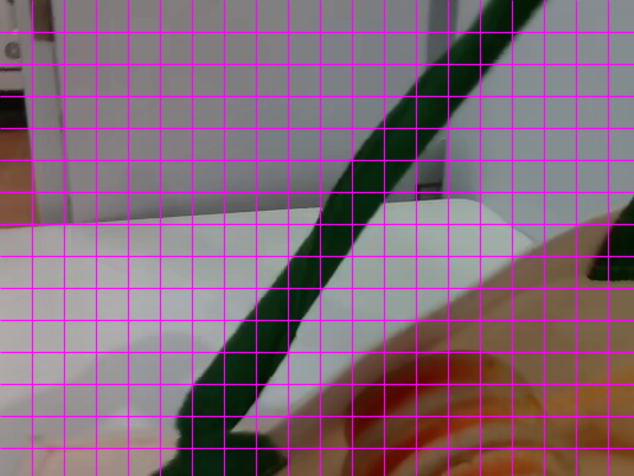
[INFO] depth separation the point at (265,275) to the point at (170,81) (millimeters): 117
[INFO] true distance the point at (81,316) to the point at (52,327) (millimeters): 26
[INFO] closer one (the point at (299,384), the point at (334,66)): point at (299,384)
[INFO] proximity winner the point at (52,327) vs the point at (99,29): point at (52,327)
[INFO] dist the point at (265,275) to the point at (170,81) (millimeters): 264
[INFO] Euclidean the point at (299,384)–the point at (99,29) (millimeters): 455
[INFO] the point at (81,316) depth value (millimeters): 633
